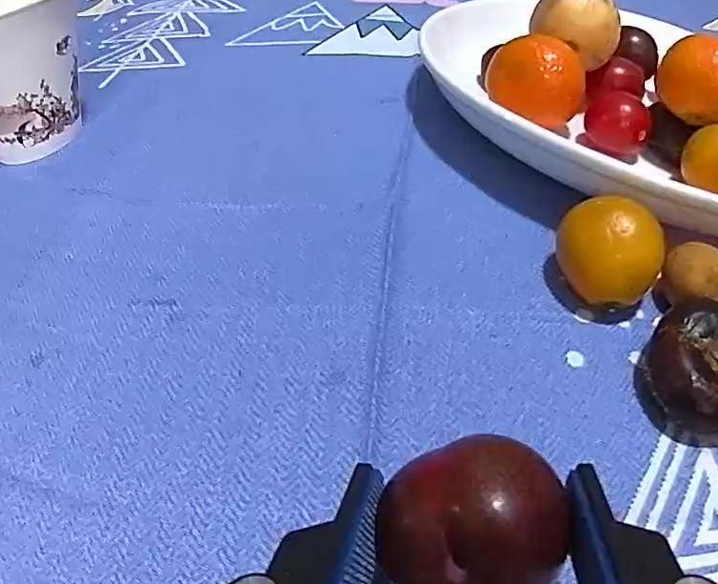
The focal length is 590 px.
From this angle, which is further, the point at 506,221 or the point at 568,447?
the point at 506,221

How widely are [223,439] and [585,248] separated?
0.12 meters

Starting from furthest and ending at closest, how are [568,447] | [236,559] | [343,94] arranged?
[343,94]
[568,447]
[236,559]

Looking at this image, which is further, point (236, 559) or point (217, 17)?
point (217, 17)

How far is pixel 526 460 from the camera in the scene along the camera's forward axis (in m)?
0.10

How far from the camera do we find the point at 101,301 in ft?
0.63

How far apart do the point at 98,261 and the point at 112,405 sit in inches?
2.68

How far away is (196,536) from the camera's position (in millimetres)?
133

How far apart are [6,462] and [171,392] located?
0.06m

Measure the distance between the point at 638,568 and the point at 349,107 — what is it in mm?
261

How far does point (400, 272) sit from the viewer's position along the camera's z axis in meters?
0.20

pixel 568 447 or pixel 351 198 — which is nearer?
pixel 568 447

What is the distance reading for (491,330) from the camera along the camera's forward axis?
18.3 cm

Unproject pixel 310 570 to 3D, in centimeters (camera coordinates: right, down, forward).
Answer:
(-0.9, 4.3, 8.6)

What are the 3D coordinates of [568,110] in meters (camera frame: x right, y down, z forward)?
(0.088, -0.081, 0.236)

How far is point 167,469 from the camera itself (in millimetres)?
147

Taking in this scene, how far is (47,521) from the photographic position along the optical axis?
0.13 m

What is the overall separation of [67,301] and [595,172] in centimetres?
19.3

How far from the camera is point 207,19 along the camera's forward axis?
1.337 ft

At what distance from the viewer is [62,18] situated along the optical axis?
0.766ft

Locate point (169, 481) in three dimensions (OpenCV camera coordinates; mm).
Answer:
(-52, 48, 144)

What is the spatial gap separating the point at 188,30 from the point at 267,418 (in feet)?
1.12

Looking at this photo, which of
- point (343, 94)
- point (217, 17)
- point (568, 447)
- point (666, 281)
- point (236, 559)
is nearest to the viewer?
point (236, 559)
